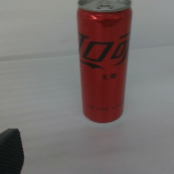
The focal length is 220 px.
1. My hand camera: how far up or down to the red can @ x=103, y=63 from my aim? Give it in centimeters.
Moving 1.1 centimetres up aligns it.
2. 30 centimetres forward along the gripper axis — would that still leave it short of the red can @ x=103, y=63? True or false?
False.
